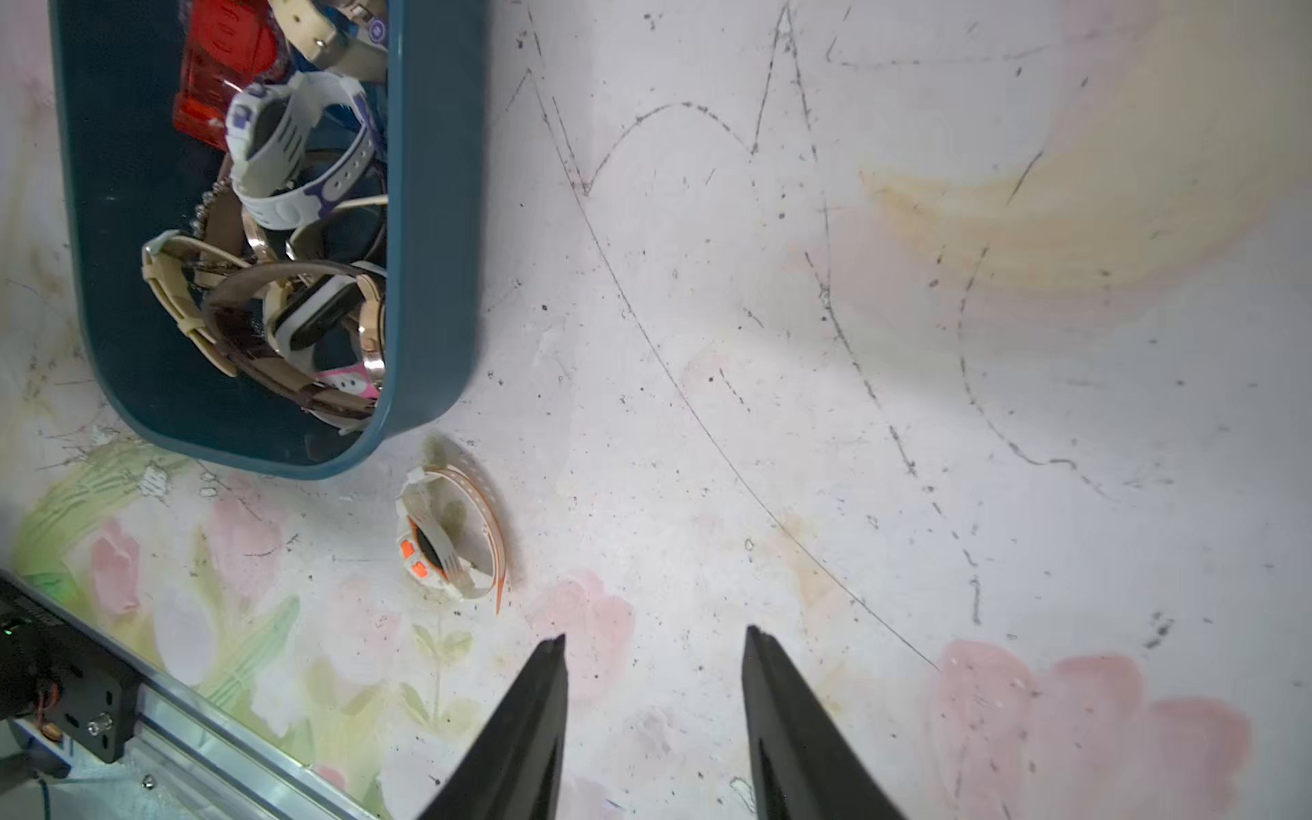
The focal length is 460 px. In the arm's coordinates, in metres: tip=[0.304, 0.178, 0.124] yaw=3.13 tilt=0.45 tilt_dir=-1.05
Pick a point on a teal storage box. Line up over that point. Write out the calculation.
Teal storage box: at (139, 172)
Where the gripper would land: (711, 503)
Error right in the image ≈ -0.259 m
Error up in the image ≈ 0.136 m
Image right, in the arm's axes = (cos(yaw), sin(yaw)) = (cos(3.13), sin(3.13)) = (-1.000, 0.012)
Image up, in the arm's axes = (-sin(yaw), cos(yaw)) = (-0.012, -1.000)
Move = error right · image right + error up · image up = -0.259 · (-1.000, 0.012) + 0.136 · (-0.012, -1.000) = (0.257, -0.139) m
Goal = tip + move = (0.304, 0.178) + (0.257, -0.139) = (0.561, 0.039) m
Length of the move = √(0.257² + (-0.139)²) = 0.292 m
Lined up before the move (within 0.02 m)? 0.292 ≥ 0.02, so no
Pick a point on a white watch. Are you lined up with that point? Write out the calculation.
White watch: at (266, 163)
Where the gripper would land: (711, 503)
Error right in the image ≈ -0.162 m
Error up in the image ≈ 0.126 m
Image right, in the arm's axes = (cos(yaw), sin(yaw)) = (cos(3.13), sin(3.13)) = (-1.000, 0.012)
Image up, in the arm's axes = (-sin(yaw), cos(yaw)) = (-0.012, -1.000)
Move = error right · image right + error up · image up = -0.162 · (-1.000, 0.012) + 0.126 · (-0.012, -1.000) = (0.160, -0.128) m
Goal = tip + move = (0.304, 0.178) + (0.160, -0.128) = (0.464, 0.050) m
Length of the move = √(0.160² + (-0.128)²) = 0.205 m
Lined up (within 0.02 m)? 0.205 ≥ 0.02, so no
